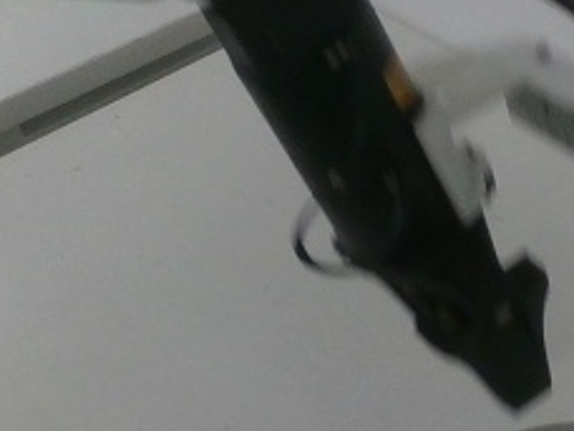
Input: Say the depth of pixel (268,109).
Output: It's roughly 400 millimetres from the lens.
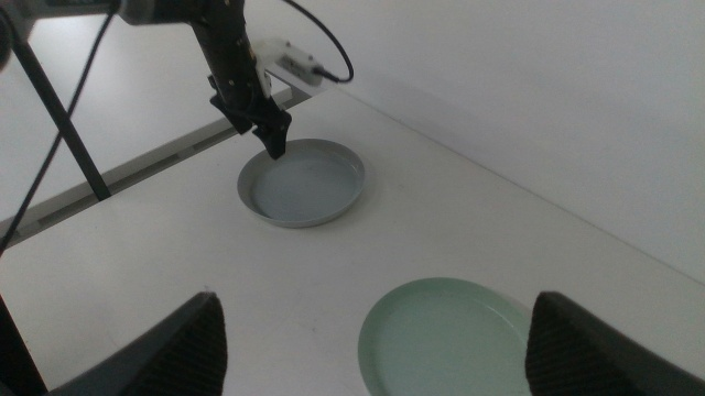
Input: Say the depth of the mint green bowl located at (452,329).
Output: It's roughly 537 millimetres from the lens.
